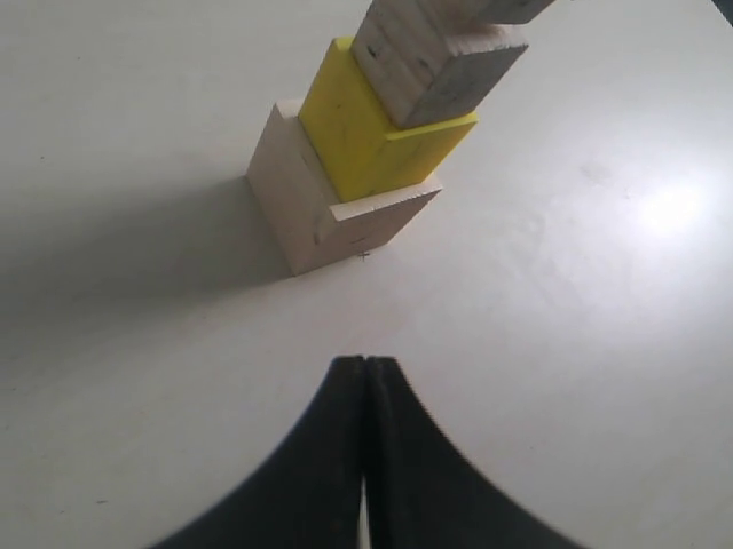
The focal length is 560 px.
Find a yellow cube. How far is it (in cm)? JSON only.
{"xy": [370, 157], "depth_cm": 27.6}
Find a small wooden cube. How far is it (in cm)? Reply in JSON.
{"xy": [322, 231], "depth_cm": 31.8}
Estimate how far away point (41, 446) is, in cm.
27.7
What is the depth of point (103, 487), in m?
0.280
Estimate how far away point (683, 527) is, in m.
0.408
